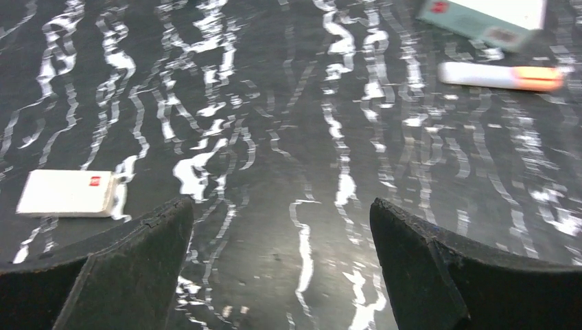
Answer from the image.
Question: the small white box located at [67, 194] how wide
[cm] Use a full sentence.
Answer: The small white box located at [67, 194] measures 3.3 centimeters across.

